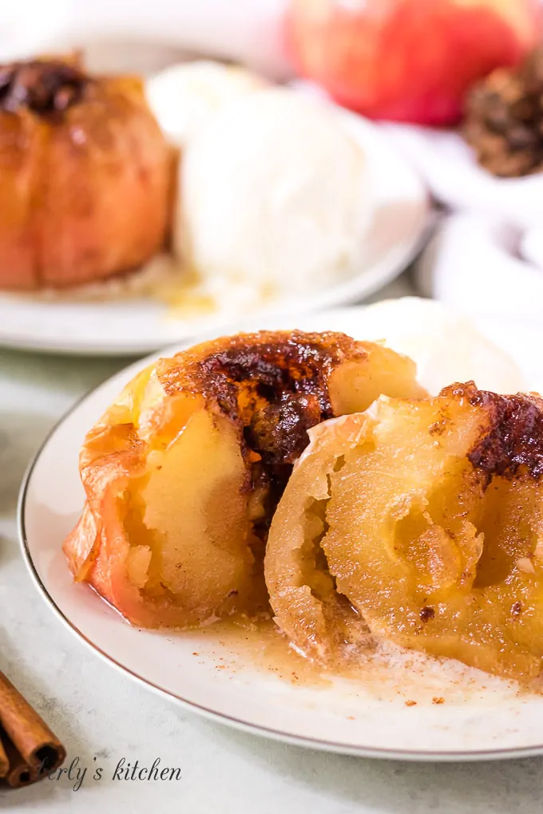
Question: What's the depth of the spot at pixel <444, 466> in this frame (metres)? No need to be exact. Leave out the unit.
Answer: 0.27

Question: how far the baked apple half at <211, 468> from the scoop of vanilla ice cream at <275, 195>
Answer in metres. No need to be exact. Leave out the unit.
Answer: 0.17

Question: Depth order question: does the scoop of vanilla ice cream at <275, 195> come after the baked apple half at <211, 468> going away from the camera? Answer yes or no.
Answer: Yes

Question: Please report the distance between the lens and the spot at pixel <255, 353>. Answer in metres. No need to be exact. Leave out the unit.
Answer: 0.29

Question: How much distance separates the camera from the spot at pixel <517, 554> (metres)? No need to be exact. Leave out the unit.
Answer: 0.27

